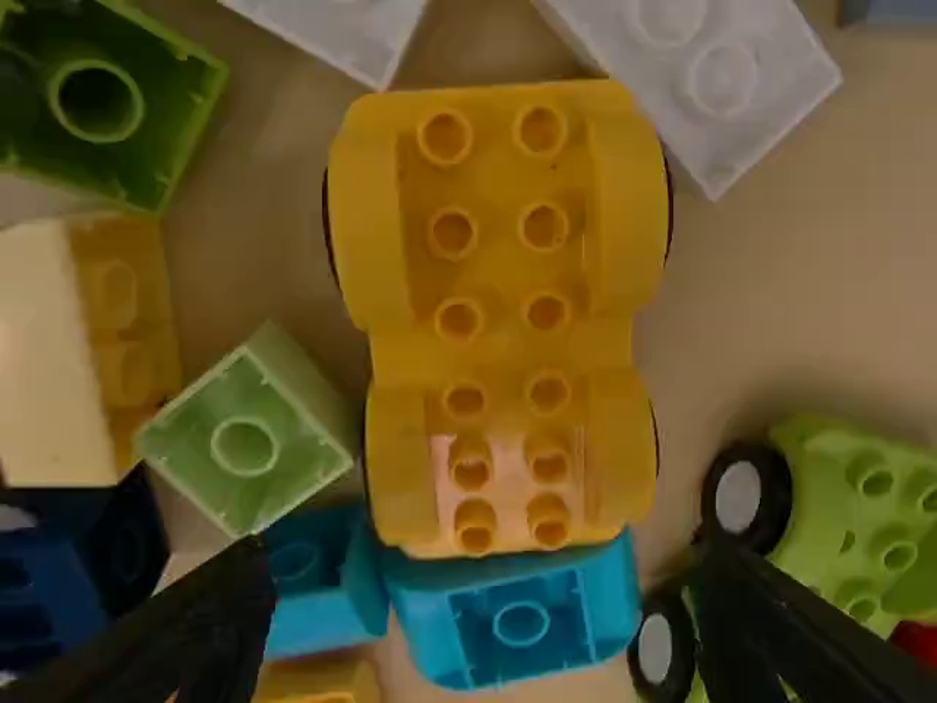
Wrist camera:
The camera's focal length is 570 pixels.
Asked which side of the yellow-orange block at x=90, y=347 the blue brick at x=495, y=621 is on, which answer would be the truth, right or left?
Right.
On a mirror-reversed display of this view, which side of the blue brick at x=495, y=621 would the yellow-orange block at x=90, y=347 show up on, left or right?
Right.
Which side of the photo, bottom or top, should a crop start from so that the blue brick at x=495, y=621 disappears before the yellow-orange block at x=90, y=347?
Bottom.
